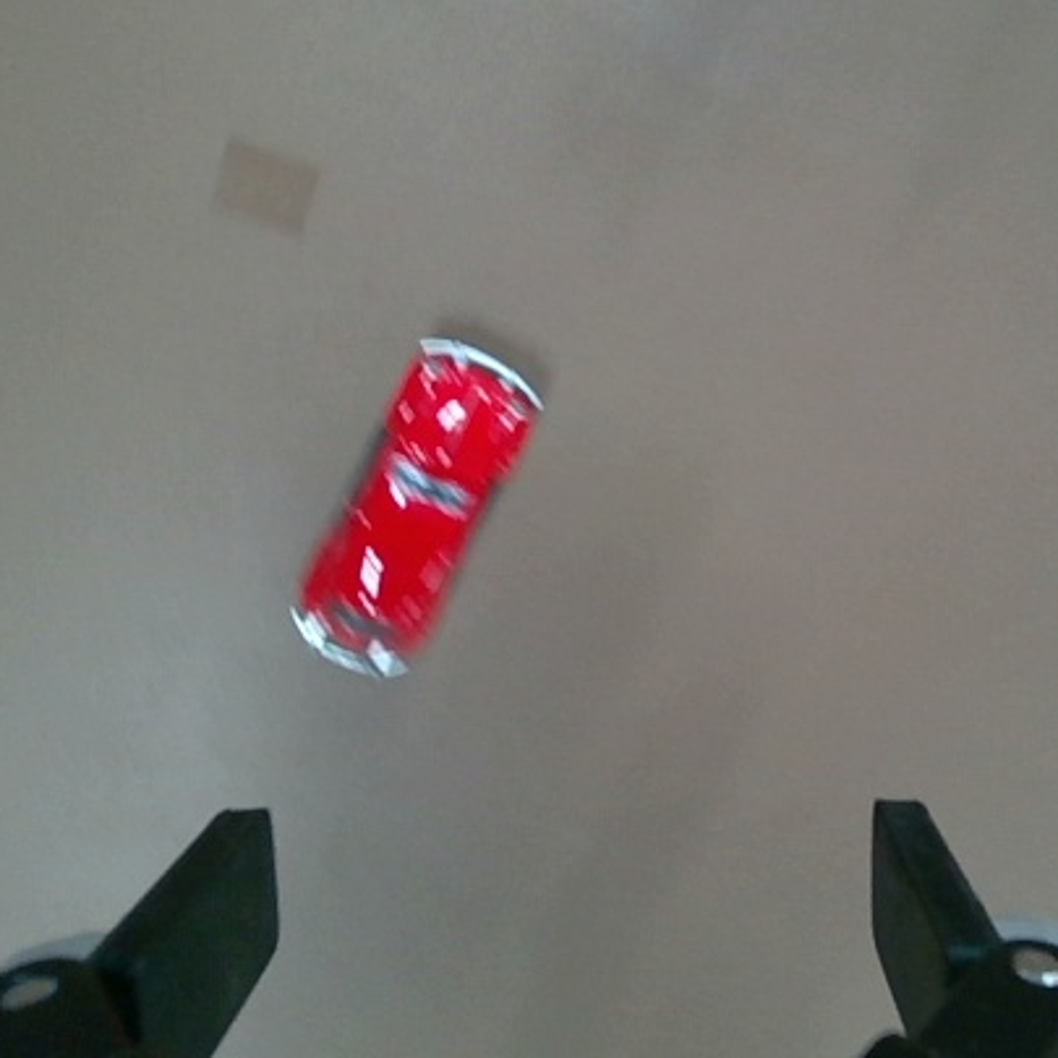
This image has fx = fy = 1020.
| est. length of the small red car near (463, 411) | 120 mm |
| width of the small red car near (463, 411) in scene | 40 mm |
